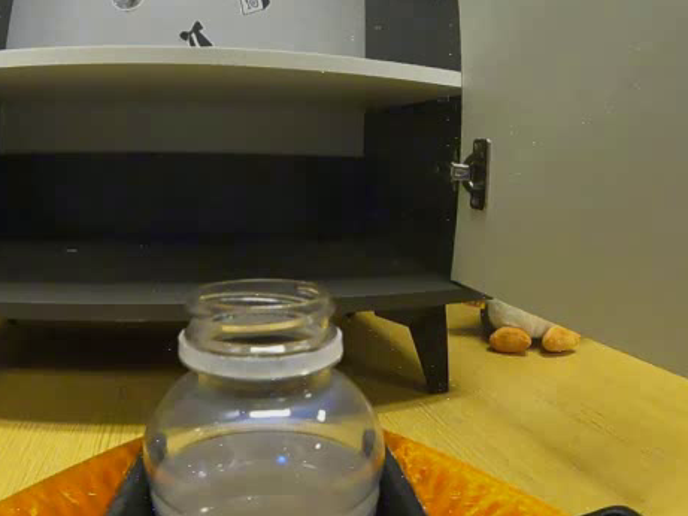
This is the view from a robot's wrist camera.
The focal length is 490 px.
direct distance the point at <261, 151>–the point at <338, 227> (m) = 0.154
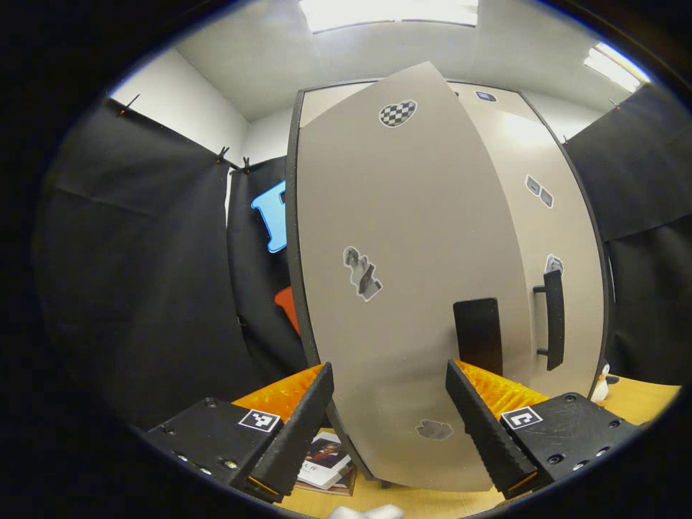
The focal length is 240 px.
direct distance the point at <370, 156>–the point at <436, 259> (m) = 0.150
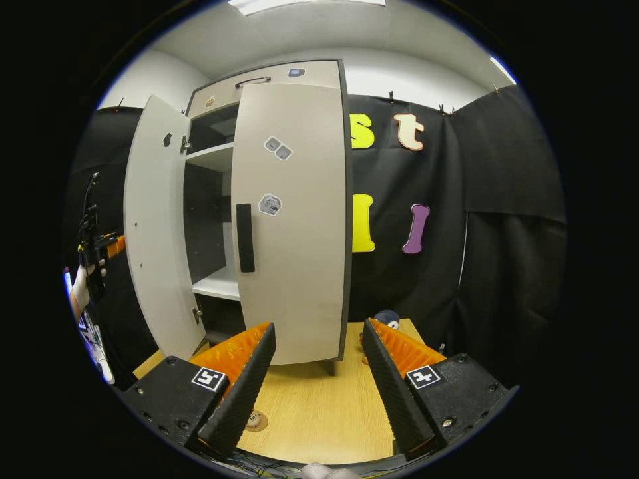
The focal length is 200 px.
direct distance the point at <261, 215>–the point at <151, 291> (m) = 0.391
